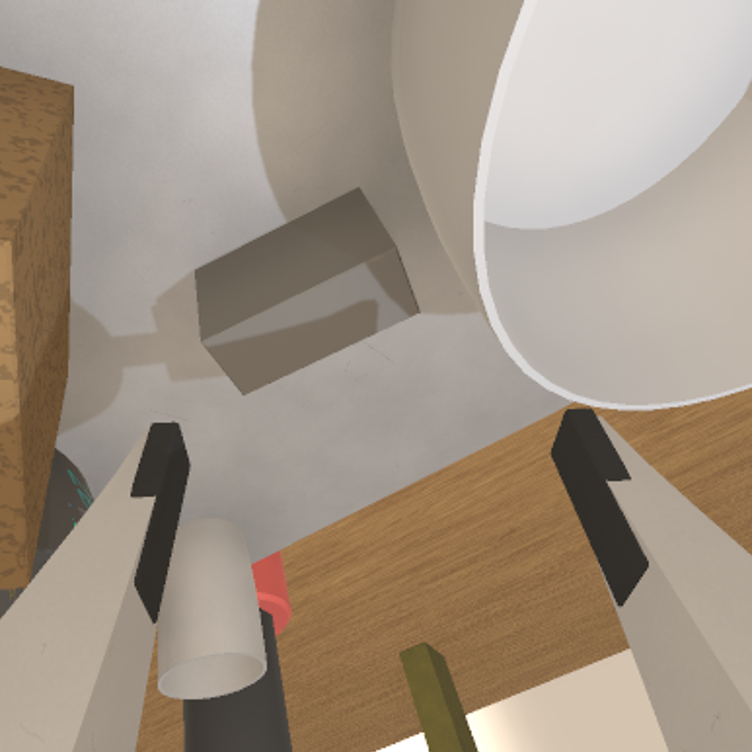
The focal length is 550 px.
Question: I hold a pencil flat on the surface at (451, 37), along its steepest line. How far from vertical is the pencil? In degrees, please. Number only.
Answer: 4

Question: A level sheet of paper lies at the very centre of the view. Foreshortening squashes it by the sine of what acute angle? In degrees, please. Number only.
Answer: 45

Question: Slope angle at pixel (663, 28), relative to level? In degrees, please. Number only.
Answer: 0

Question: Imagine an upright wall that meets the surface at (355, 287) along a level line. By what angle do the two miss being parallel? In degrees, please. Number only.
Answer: 90

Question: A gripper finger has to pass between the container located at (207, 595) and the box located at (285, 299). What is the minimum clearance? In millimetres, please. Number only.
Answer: 138

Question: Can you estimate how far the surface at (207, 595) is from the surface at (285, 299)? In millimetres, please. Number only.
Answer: 181

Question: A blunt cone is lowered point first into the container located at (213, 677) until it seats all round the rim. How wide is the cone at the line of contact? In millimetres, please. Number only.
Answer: 51

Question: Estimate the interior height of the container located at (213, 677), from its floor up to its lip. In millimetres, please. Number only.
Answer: 77

